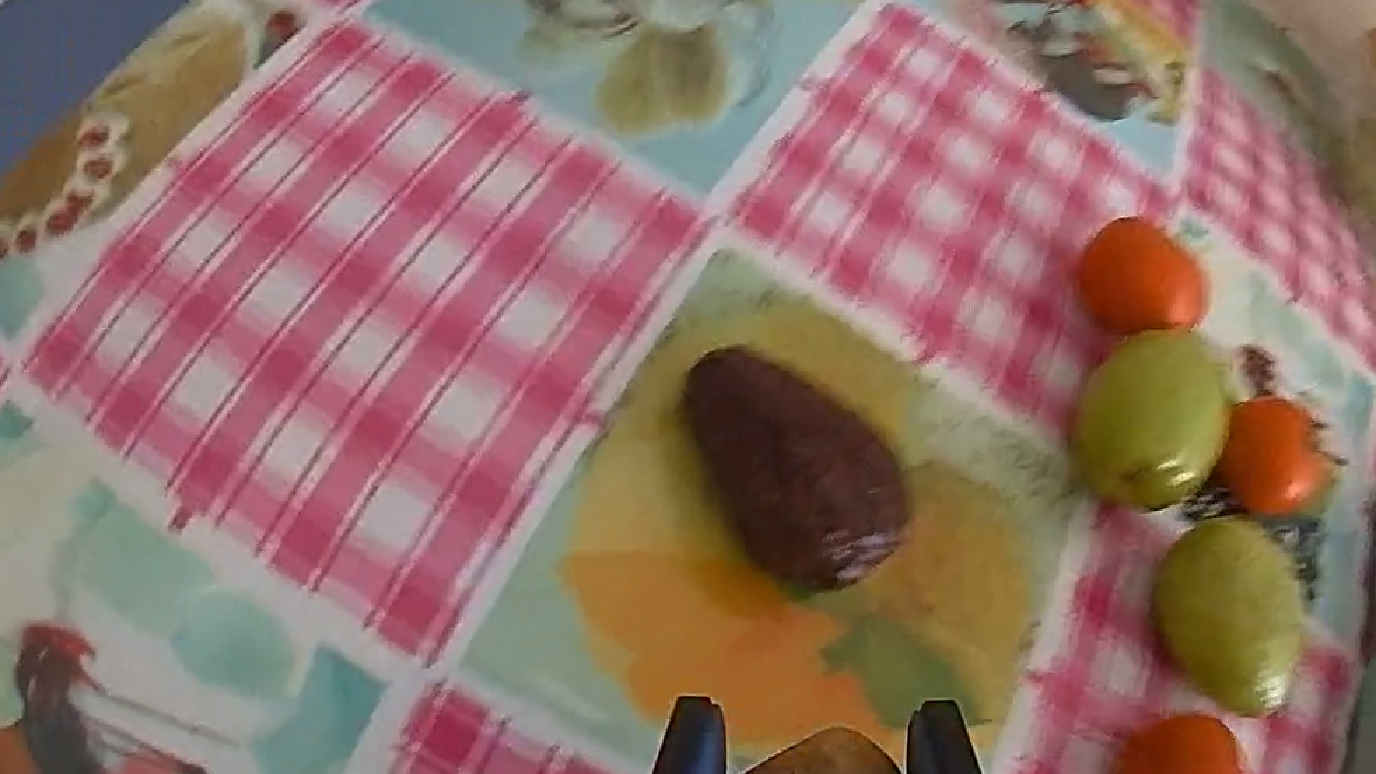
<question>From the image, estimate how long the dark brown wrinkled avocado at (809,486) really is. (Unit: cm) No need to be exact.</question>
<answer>5cm</answer>
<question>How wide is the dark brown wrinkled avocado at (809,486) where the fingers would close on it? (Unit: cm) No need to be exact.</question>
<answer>3cm</answer>
